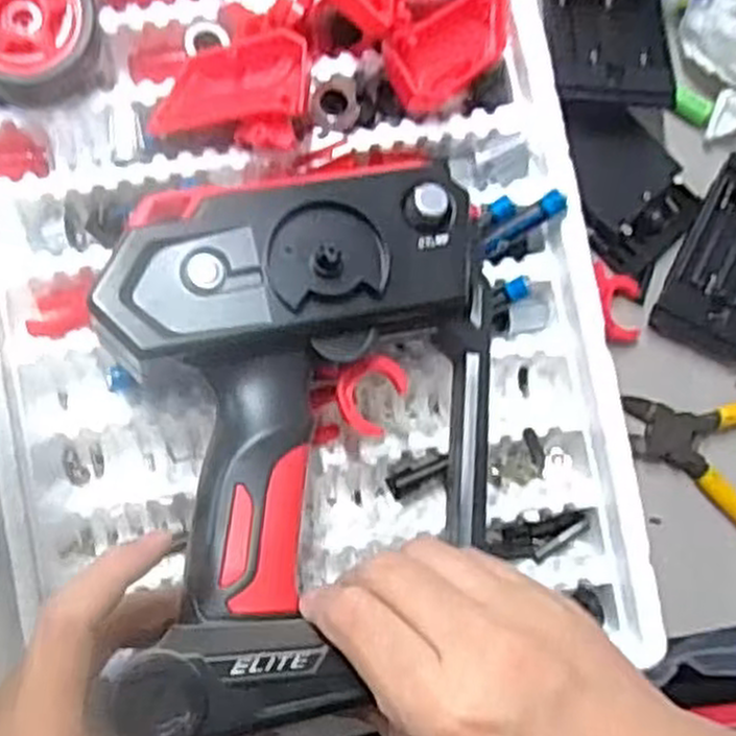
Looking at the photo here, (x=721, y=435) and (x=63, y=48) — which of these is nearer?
(x=63, y=48)

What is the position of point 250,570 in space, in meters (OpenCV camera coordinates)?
(-0.040, 0.069, 0.272)

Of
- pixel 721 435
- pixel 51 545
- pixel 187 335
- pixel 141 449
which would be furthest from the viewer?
pixel 721 435

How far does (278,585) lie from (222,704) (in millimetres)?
47

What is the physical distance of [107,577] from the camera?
23.7cm

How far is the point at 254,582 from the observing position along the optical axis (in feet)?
0.89

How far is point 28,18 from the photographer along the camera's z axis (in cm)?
33.3

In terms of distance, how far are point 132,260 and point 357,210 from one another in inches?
3.19

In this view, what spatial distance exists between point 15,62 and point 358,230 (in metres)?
0.15

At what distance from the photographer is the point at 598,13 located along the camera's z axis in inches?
16.62

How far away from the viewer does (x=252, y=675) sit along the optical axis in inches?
9.64

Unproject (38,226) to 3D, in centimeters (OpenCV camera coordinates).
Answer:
(-13.9, -5.9, 34.4)

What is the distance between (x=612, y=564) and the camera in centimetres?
35.4

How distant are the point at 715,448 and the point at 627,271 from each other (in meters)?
0.09

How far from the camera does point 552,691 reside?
8.84 inches

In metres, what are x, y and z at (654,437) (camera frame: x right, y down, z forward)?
(0.130, 0.034, 0.396)

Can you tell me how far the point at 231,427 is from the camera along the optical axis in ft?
0.96

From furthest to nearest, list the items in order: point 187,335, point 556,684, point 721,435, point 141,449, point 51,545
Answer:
point 721,435
point 141,449
point 51,545
point 187,335
point 556,684

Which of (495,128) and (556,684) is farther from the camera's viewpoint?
(495,128)

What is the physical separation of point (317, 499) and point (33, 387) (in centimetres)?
13.0

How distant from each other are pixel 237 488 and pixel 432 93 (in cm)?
19.2

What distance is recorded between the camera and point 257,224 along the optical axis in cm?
29.5
